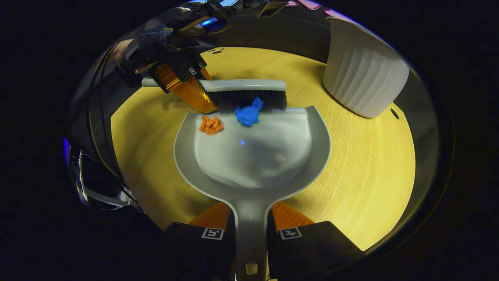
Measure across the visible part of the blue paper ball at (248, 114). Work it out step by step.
Actual size ≈ 4.2 cm
Edges: (237, 120), (262, 107)
Size in pixels = sqrt((262 - 237)^2 + (120 - 107)^2) = 28 px
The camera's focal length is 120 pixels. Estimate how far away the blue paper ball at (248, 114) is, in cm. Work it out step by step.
Distance = focal length * actual size / size in pixels = 120 * 4.2 / 28 = 18.0 cm
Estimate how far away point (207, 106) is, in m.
0.18
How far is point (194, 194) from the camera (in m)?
0.16
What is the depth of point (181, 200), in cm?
16.0
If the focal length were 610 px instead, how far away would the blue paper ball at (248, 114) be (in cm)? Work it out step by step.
Distance = focal length * actual size / size in pixels = 610 * 4.2 / 28 = 91.5 cm
